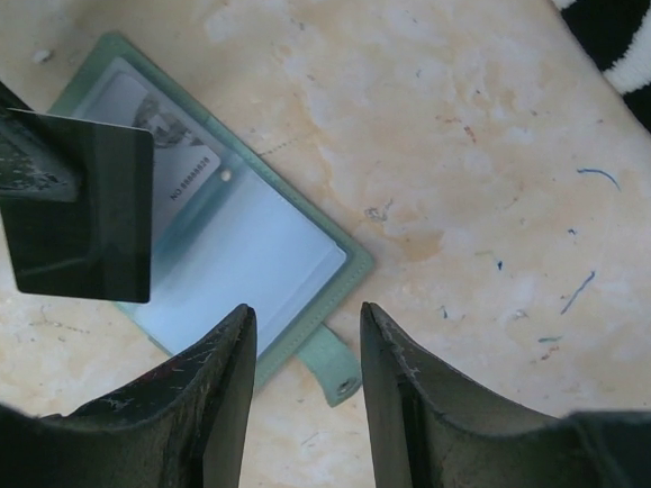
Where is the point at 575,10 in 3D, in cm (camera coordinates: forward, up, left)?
(19.3, 9.3, -9.9)

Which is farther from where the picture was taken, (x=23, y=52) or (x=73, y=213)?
(x=23, y=52)

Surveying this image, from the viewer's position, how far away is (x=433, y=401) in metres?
0.077

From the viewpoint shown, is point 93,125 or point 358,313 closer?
point 93,125

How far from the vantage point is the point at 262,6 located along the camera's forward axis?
0.214 metres

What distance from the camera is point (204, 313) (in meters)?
0.232

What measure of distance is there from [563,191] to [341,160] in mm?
102

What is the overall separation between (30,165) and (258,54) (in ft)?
0.352

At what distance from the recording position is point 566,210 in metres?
0.221

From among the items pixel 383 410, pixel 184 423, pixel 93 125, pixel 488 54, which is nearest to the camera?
pixel 184 423

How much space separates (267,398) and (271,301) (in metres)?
0.054

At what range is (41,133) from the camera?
15.8cm

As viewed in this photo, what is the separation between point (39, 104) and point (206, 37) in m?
0.086

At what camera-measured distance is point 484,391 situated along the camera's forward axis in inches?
3.30

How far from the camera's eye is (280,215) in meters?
0.225

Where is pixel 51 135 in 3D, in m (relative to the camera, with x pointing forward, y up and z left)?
(0.159, 0.036, 0.091)

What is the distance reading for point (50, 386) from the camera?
25.4cm

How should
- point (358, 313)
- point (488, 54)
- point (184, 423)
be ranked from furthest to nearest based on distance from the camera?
point (358, 313) > point (488, 54) > point (184, 423)

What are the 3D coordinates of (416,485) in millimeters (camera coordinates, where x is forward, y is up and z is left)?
(67, -34, -13)

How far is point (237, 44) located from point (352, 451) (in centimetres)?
20.6

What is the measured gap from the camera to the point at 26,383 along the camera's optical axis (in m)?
0.254

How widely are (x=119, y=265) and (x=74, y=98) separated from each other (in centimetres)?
8.8

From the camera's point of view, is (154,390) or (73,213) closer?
(154,390)
